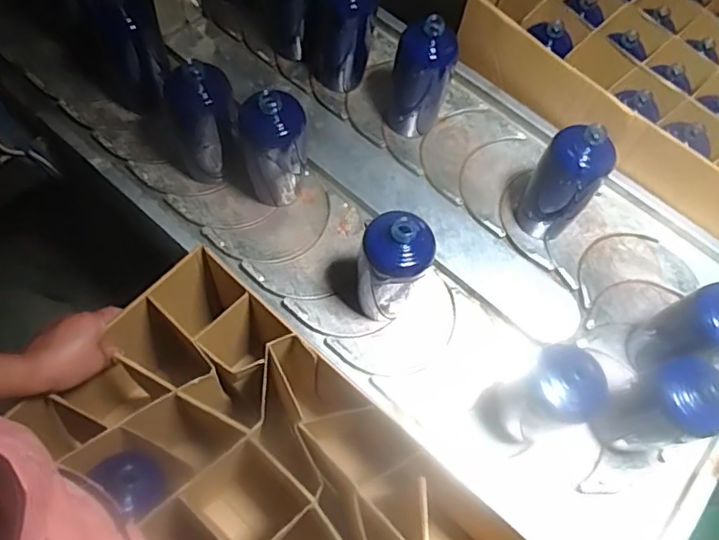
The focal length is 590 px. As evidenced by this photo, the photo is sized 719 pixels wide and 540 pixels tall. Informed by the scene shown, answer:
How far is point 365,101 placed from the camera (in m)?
0.918

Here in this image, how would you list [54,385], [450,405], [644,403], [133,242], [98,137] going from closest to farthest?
1. [54,385]
2. [644,403]
3. [450,405]
4. [98,137]
5. [133,242]

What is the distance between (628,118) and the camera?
872 millimetres

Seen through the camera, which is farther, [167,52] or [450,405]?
[167,52]

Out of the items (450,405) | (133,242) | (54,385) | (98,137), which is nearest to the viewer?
(54,385)

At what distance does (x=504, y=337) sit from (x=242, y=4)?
72.2 cm

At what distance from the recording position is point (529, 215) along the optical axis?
85.5 cm

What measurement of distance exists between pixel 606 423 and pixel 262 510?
0.424 metres

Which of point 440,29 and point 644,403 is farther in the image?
point 440,29

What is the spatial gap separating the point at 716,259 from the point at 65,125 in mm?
977

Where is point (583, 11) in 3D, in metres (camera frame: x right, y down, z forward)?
(0.357, -0.412, 0.942)

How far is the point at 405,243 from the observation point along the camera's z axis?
639 millimetres

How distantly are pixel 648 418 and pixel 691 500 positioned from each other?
0.520 ft

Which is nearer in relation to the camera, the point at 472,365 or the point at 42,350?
the point at 42,350

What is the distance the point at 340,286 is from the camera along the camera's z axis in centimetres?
78.6

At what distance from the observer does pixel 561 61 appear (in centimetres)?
88.2

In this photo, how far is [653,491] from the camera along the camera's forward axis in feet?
2.367

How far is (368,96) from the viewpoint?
0.923 metres

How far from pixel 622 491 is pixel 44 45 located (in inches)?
40.84

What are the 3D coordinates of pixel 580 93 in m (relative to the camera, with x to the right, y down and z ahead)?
(0.333, -0.266, 0.889)

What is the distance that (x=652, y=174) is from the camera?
2.895 ft

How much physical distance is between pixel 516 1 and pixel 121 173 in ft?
2.202

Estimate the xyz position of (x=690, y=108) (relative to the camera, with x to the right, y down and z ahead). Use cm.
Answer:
(48.7, -23.8, 87.0)
